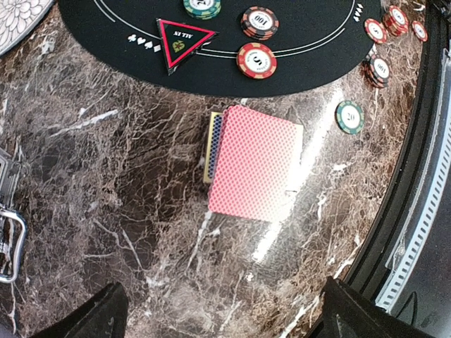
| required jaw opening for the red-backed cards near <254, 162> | 6.4 centimeters |
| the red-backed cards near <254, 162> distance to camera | 20.3 centimeters |
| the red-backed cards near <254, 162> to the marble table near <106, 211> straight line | 15.4 centimeters |
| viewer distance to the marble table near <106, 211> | 22.6 centimeters |
